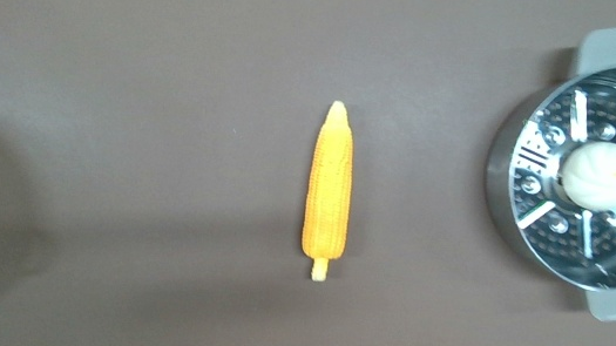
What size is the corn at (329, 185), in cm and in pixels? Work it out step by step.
Real size ≈ 20.6 cm
Endpoints: (318, 281), (339, 101)
Size in pixels = √((339 − 318)² + (281 − 101)²) = 181 px
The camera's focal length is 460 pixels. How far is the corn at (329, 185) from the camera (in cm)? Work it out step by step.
Distance from the camera = focal length × real size / size in pixels = 460 × 20.6 / 181 = 52.4 cm
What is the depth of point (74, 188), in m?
0.544
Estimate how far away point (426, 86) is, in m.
0.527
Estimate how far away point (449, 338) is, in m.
0.567
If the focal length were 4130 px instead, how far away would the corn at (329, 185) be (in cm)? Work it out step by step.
Distance from the camera = focal length × real size / size in pixels = 4130 × 20.6 / 181 = 470.0 cm
